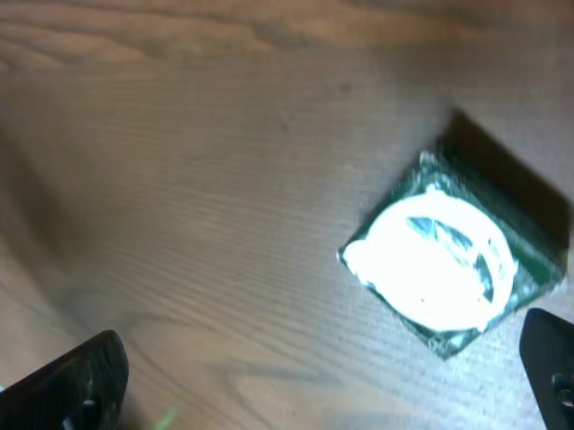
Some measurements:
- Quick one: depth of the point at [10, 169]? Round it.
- Close to 0.36 meters.
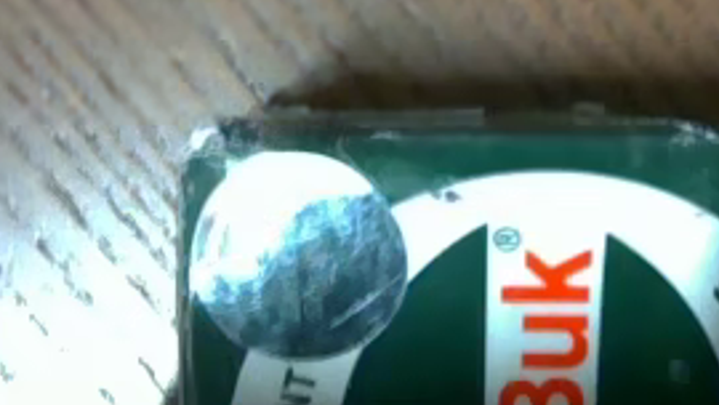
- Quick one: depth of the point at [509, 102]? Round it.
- Close to 0.09 meters.
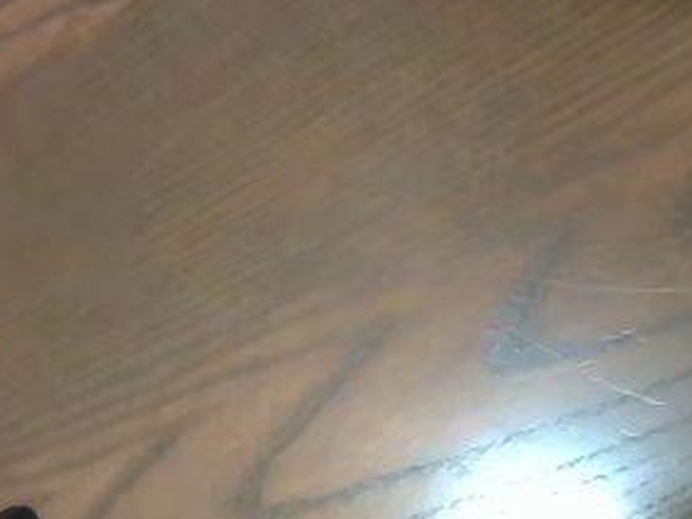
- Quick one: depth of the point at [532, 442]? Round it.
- Close to 0.32 meters.
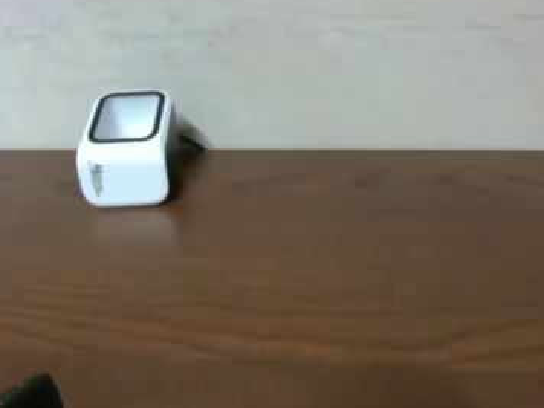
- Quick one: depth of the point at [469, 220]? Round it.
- Close to 0.45 meters.
